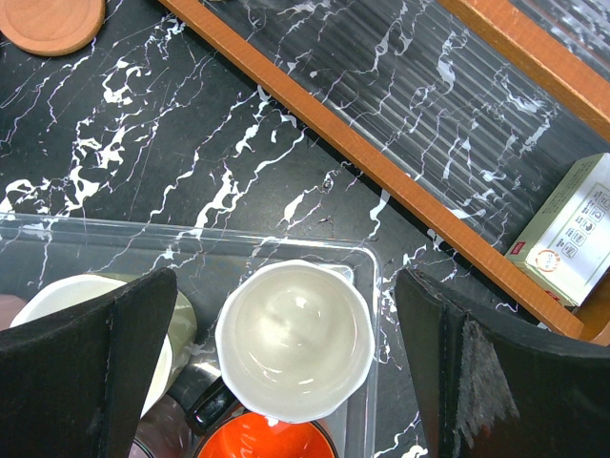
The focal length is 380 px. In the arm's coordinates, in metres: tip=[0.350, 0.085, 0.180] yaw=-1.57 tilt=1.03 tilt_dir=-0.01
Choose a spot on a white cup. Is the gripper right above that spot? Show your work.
White cup: pixel (315, 352)
Going straight down, the gripper lands at: (284, 279)
Gap right in the image ≈ 0.019 m
Gap up in the image ≈ -0.042 m
Image right, in the arm's axes = (cos(yaw), sin(yaw)) = (cos(-1.57), sin(-1.57)) = (0.001, -1.000)
Image up, in the arm's axes = (-sin(yaw), cos(yaw)) = (1.000, 0.001)
Move = gap right × image right + gap up × image up = 0.019 × (0.001, -1.000) + (-0.042) × (1.000, 0.001) = (-0.042, -0.019) m
New position = tip + move = (0.350, 0.085) + (-0.042, -0.019) = (0.308, 0.066) m
Distance to move = √((-0.042)² + (-0.019)²) = 0.046 m
Lined up (within 0.02 m)? 0.046 ≥ 0.02, so no
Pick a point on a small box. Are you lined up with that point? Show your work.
Small box: pixel (562, 250)
Going straight down, the gripper lands at: (284, 279)
Gap right in the image ≈ 0.213 m
Gap up in the image ≈ 0.025 m
Image right, in the arm's axes = (cos(yaw), sin(yaw)) = (cos(-1.57), sin(-1.57)) = (0.001, -1.000)
Image up, in the arm's axes = (-sin(yaw), cos(yaw)) = (1.000, 0.001)
Move = gap right × image right + gap up × image up = 0.213 × (0.001, -1.000) + 0.025 × (1.000, 0.001) = (0.025, -0.213) m
New position = tip + move = (0.350, 0.085) + (0.025, -0.213) = (0.375, -0.128) m
Distance to move = √(0.025² + (-0.213)²) = 0.214 m
Lined up (within 0.02 m)? 0.214 ≥ 0.02, so no
